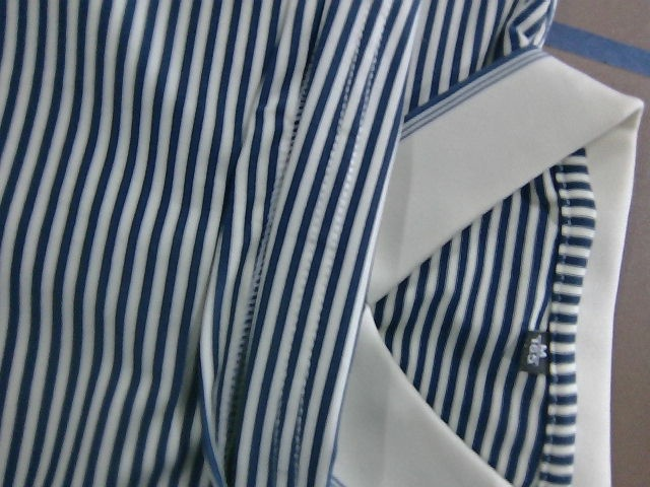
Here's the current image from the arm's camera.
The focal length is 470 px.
<question>Range to the surface at <351, 334> (meters)?</question>
<answer>~0.138 m</answer>
<question>The surface at <48, 427> is how far from the surface at <77, 198> (meters)?</question>
<answer>~0.068 m</answer>
<question>distance from the surface at <442, 129> to the surface at <155, 218> (meters)?</question>
<answer>~0.097 m</answer>
<question>How far from the camera would you say the surface at <48, 427> is (meters)?</question>
<answer>~0.138 m</answer>
